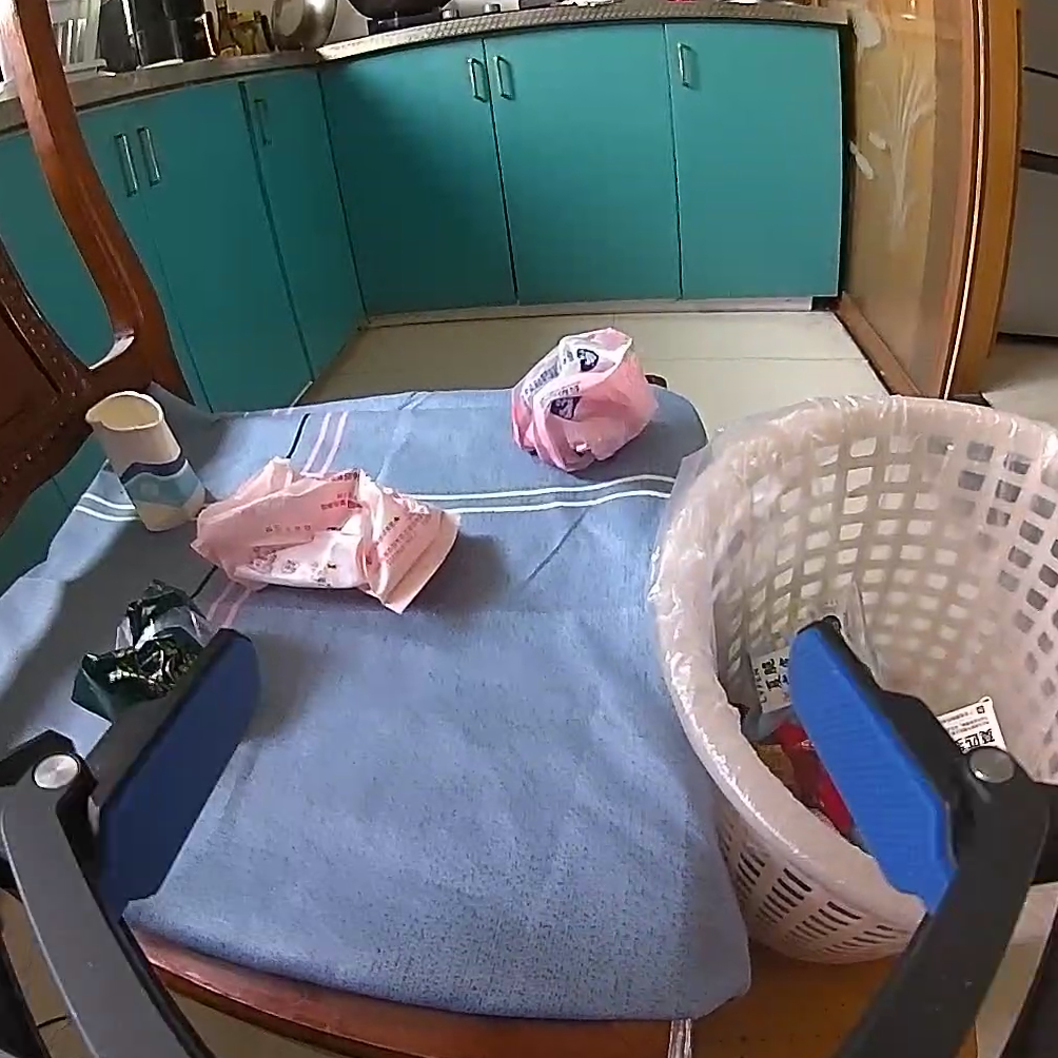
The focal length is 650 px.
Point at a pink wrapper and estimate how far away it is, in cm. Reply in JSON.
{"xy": [587, 399], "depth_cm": 35.3}
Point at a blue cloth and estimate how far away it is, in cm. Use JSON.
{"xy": [464, 804], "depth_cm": 21.6}
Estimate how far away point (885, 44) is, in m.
1.030
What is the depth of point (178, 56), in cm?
113.4
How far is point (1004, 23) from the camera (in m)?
0.745
